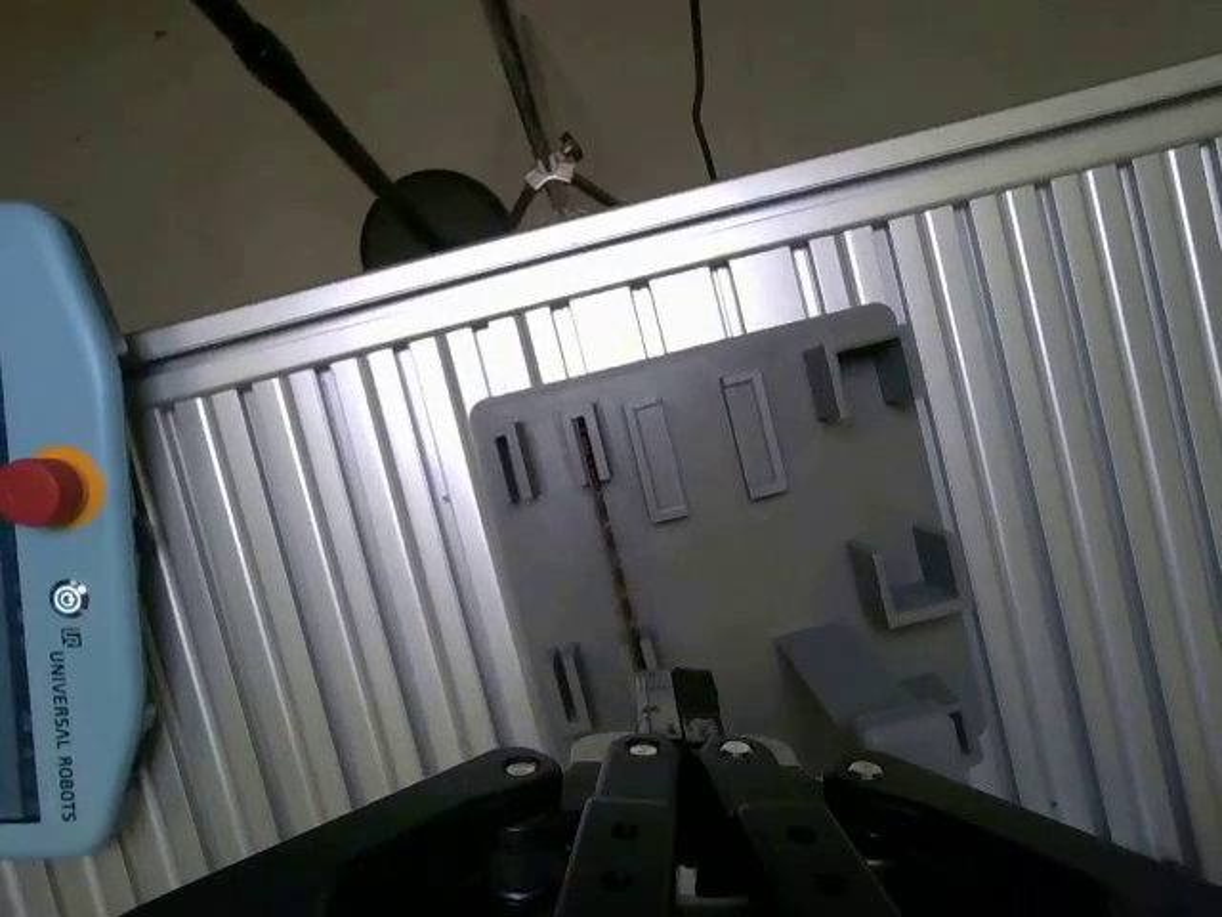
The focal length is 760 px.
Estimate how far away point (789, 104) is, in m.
1.113
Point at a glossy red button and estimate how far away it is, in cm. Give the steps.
Position in the image: (41, 488)
Edge pixels: (42, 459), (42, 526)
Apparent span = 526 − 459 = 67 px
True span ≈ 2.8 cm
Depth = focal length × true span / apparent span = 760 × 2.8 / 67 = 31.8 cm
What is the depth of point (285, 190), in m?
1.118
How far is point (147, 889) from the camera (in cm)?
37.8
